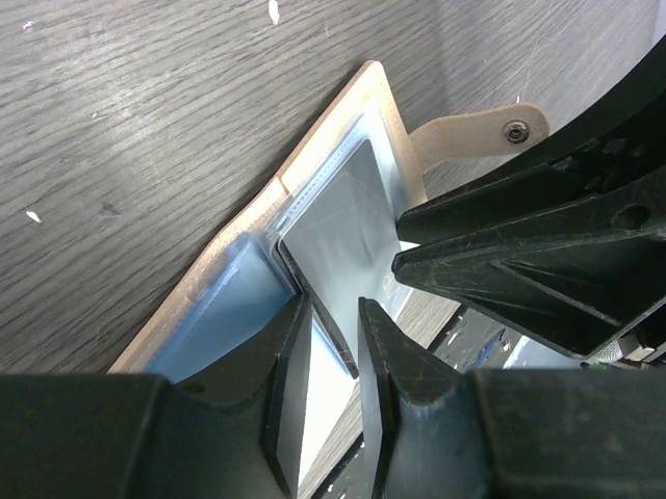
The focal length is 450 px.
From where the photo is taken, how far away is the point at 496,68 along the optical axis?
0.230m

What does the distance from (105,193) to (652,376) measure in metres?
0.107

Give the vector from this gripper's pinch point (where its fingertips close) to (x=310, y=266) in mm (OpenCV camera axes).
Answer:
(-7, -13, 1)

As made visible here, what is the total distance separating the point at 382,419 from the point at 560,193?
0.438 feet

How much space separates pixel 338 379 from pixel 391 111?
0.354 feet

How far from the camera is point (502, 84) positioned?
0.785 ft

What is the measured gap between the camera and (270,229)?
136 millimetres

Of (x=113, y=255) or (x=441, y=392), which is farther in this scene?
(x=113, y=255)

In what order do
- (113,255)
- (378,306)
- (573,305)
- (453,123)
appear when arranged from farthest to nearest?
(453,123)
(573,305)
(378,306)
(113,255)

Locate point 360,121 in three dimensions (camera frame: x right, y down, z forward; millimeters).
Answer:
(10, -44, 156)

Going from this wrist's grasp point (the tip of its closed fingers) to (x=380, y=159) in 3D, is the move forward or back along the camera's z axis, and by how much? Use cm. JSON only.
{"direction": "forward", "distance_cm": 1.9}

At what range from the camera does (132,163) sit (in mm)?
107

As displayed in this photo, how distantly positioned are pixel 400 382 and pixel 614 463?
0.048 m

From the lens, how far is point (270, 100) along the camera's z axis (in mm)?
131

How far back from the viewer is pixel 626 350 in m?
0.162

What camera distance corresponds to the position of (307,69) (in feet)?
0.454

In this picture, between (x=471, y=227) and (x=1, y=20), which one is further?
(x=471, y=227)

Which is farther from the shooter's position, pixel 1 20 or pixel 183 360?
pixel 183 360

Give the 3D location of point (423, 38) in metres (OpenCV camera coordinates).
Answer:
(0.036, -0.084, 0.178)

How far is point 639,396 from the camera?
3.2cm

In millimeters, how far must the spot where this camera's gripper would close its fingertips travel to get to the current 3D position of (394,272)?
34

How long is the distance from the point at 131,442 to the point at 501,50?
0.250m

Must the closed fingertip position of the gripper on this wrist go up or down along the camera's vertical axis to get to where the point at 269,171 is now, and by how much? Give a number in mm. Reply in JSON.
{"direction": "up", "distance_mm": 43}

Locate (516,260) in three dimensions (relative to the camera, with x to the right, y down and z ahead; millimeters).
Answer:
(64, 4, 155)

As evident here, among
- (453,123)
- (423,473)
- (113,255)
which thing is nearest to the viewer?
(423,473)

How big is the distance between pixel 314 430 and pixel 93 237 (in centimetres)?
11.7

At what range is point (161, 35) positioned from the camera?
0.104 m
